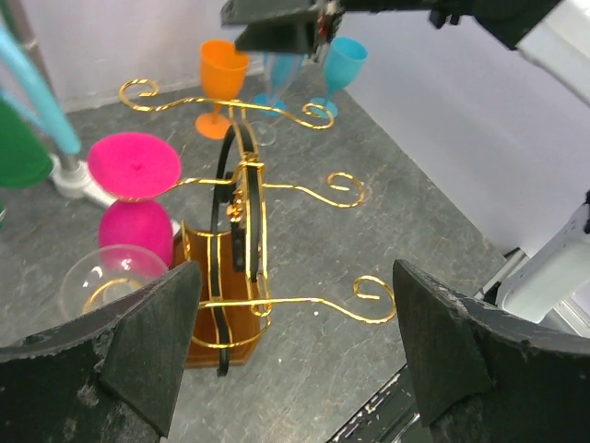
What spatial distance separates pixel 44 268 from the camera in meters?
0.50

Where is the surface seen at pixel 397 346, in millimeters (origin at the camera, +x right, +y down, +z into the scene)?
(162, 209, 598)

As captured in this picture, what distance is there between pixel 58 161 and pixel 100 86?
18.5 centimetres

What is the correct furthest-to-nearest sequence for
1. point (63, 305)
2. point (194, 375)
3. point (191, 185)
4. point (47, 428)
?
point (191, 185)
point (194, 375)
point (63, 305)
point (47, 428)

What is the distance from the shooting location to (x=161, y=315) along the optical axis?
0.11m

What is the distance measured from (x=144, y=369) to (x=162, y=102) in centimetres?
74.1

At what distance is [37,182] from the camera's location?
1.246ft

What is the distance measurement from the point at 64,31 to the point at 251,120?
1.168ft

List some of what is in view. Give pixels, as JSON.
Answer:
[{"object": "clear glass", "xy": [92, 277]}]

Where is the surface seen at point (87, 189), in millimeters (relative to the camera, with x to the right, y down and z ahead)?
(-335, -49, 560)

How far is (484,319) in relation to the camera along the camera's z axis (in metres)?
0.09

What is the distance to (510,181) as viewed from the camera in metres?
0.78

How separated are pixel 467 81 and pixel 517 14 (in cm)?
53.2

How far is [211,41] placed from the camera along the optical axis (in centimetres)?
62.3

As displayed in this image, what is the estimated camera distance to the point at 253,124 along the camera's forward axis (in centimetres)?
78.3

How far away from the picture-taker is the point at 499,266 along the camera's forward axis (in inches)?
30.35

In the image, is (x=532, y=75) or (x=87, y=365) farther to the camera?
(x=532, y=75)

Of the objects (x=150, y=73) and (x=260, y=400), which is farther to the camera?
(x=150, y=73)
